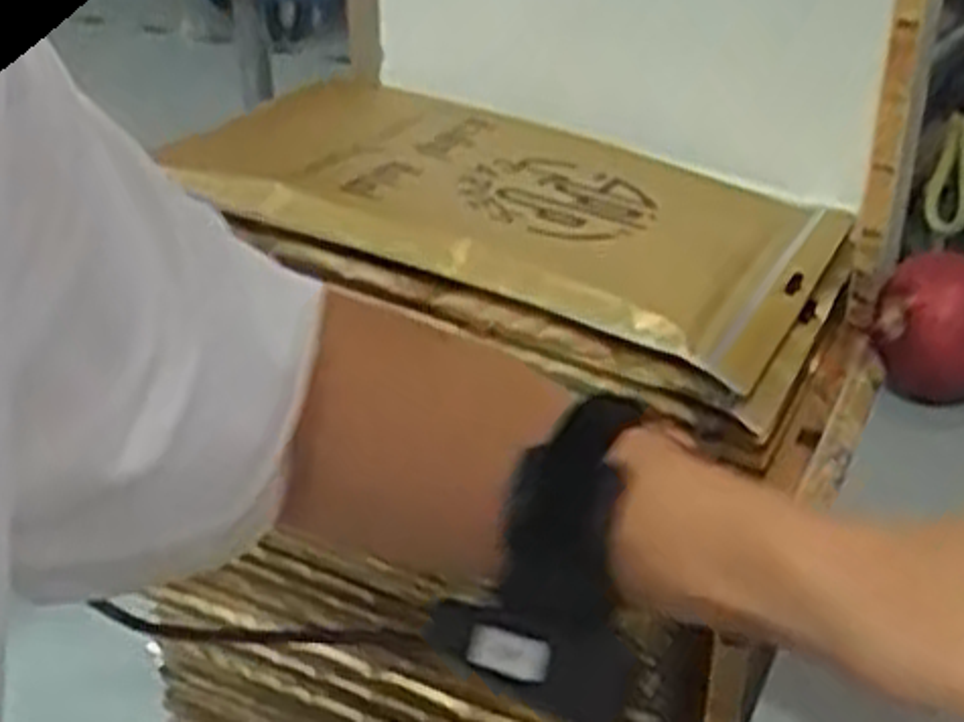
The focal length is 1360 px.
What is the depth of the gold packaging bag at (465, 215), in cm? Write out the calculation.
Edges: (161, 148), (791, 327)
Physical size ≈ 36.3 cm
Size in the image = √((791 - 161)² + (327 - 148)²) = 655 px
Depth = focal length · physical size / size in the image = 1360 · 36.3 / 655 = 75.4 cm
